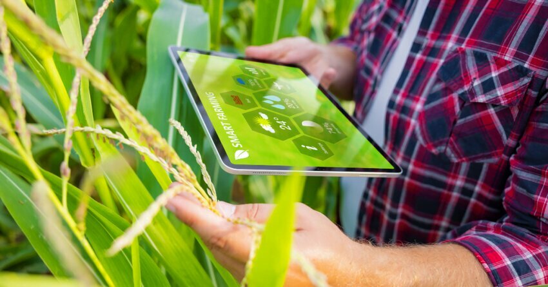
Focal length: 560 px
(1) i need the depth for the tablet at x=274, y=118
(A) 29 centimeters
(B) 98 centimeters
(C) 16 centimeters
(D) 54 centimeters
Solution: D
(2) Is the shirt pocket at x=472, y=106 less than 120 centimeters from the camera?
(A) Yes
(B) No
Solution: A
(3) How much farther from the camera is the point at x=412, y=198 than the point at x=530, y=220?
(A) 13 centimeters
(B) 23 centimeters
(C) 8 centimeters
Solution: A
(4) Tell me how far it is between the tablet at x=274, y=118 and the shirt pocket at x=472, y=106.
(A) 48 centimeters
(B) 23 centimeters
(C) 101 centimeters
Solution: B
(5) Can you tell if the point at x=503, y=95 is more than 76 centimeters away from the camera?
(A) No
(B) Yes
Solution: A
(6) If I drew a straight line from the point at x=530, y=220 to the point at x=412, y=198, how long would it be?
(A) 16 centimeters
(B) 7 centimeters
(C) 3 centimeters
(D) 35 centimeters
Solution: A
